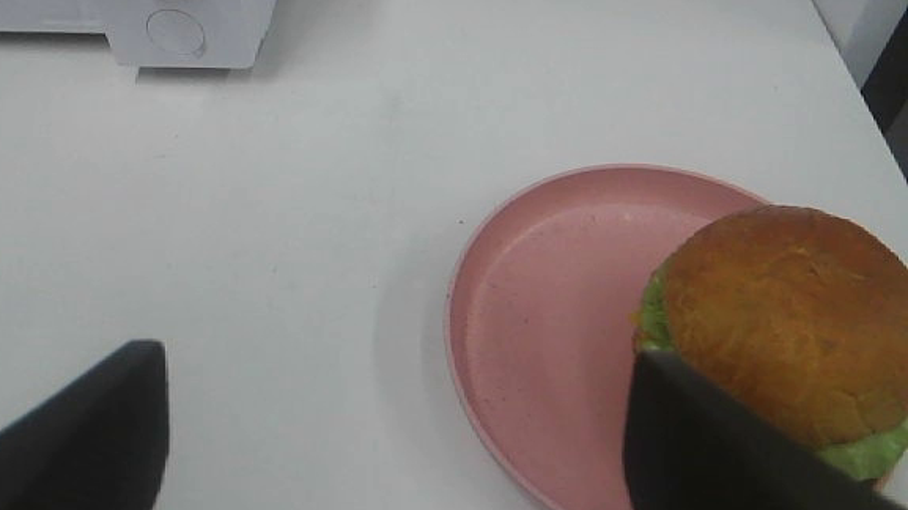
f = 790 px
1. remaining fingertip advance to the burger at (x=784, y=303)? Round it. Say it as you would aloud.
sixteen centimetres
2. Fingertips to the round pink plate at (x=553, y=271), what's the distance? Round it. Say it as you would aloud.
thirty-two centimetres
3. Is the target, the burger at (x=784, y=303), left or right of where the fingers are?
right
